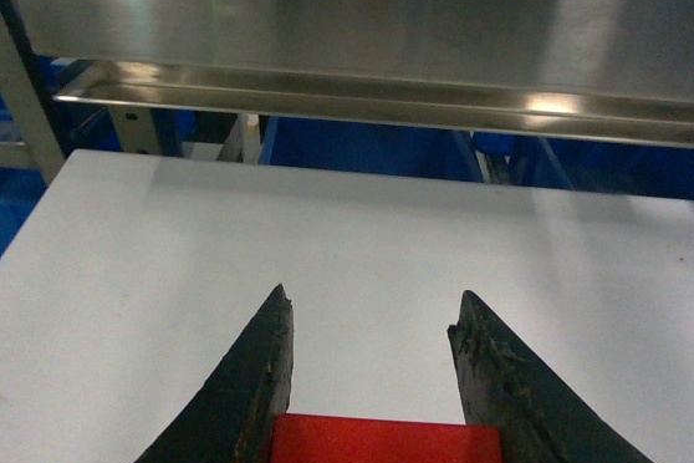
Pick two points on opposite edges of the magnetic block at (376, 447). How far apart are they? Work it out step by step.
True size ~ 3.5 cm
Endpoints: (272, 447), (500, 447)
Size in pixels = 500 - 272 = 228 px
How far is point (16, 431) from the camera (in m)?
0.266
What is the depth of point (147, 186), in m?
0.397
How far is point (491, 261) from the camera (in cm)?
35.4
